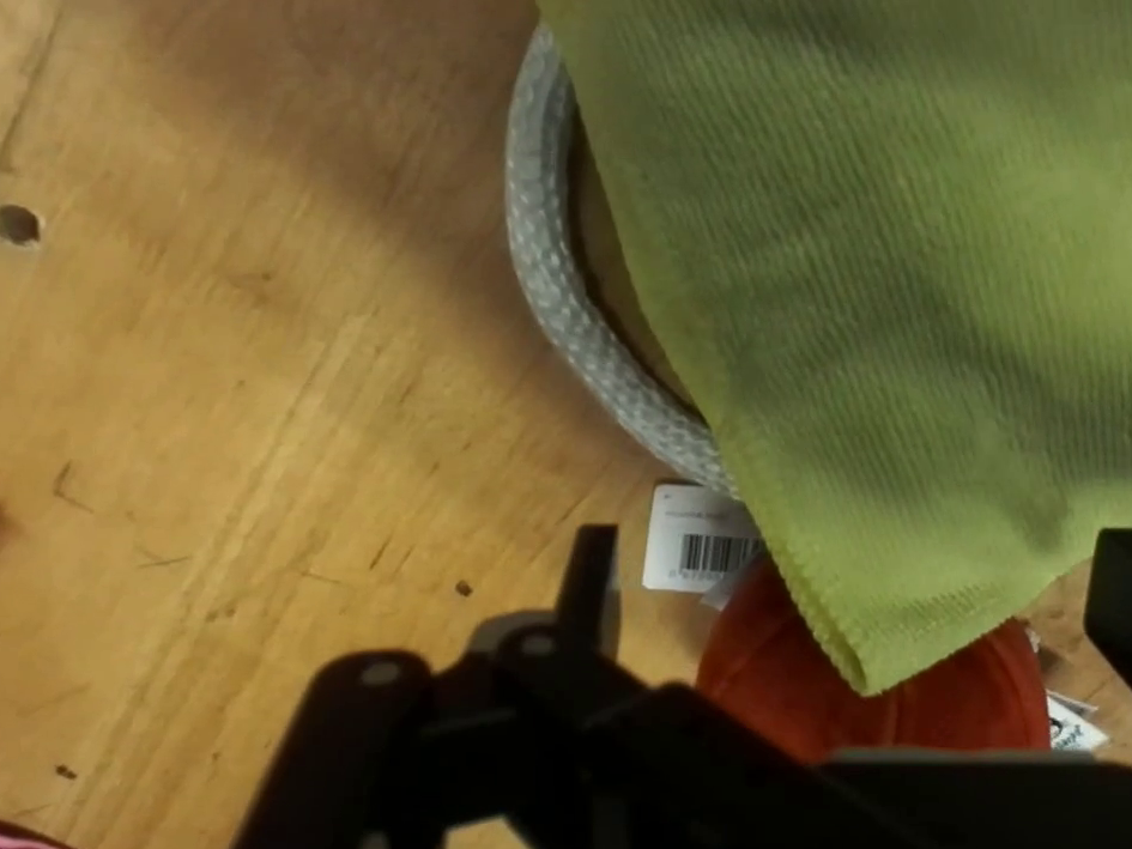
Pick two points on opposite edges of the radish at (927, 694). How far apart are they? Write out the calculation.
True span ~ 7.6 cm
Opposite edges: (707, 640), (1050, 725)
Span in the image = sqrt((1050 - 707)**2 + (725 - 640)**2) = 353 px
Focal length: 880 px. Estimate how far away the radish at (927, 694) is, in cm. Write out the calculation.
Distance = focal length * true span / span in the image = 880 * 7.6 / 353 = 18.9 cm
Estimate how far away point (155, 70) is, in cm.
18.6
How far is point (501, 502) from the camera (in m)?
0.228
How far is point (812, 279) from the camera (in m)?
0.153
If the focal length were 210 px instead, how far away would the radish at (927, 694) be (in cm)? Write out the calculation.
Distance = focal length * true span / span in the image = 210 * 7.6 / 353 = 4.5 cm
